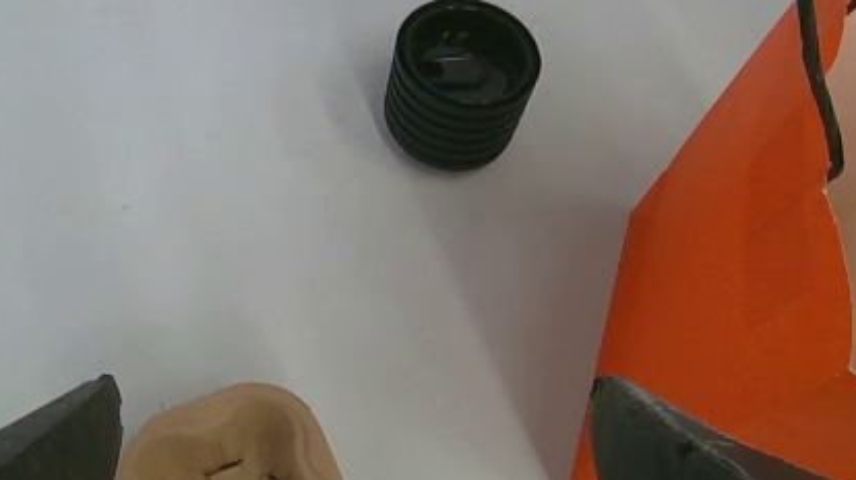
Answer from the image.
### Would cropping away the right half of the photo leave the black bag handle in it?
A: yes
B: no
B

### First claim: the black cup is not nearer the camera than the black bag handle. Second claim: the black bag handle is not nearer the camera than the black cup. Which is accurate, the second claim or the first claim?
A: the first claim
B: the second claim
A

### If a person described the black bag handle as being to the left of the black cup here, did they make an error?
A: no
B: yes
B

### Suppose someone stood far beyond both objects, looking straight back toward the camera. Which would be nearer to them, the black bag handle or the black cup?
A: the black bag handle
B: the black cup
B

